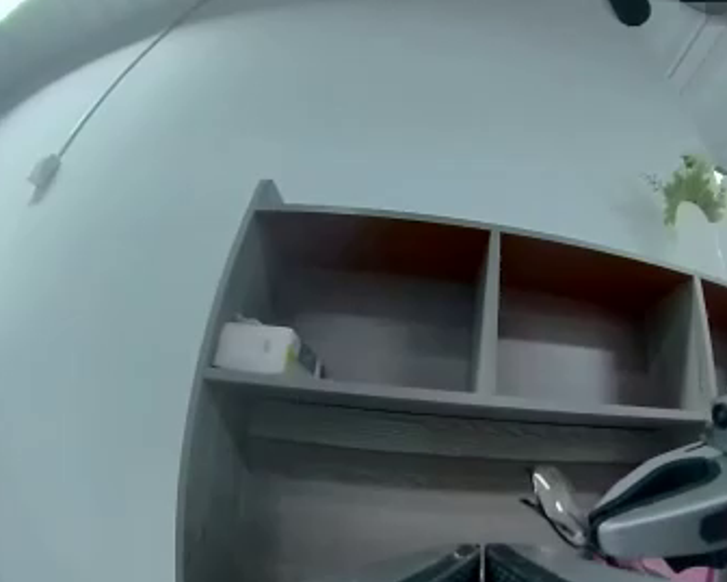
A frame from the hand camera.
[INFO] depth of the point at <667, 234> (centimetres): 49.9
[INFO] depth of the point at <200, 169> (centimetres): 74.5
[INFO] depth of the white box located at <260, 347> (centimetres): 36.9
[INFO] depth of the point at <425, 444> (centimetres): 38.8
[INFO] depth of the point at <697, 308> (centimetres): 29.5
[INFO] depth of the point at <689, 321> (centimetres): 30.8
